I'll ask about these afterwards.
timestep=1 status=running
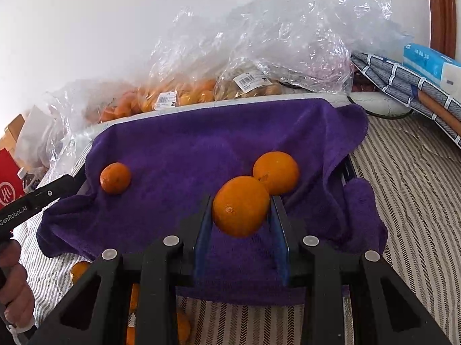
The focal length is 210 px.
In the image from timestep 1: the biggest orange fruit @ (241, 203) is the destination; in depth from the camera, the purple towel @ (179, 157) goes closer
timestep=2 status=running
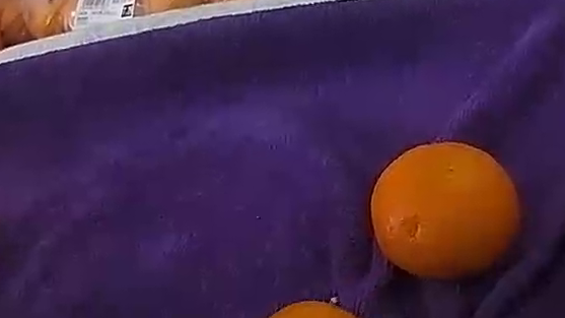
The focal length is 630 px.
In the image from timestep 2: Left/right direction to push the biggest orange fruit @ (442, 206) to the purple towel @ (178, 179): left.
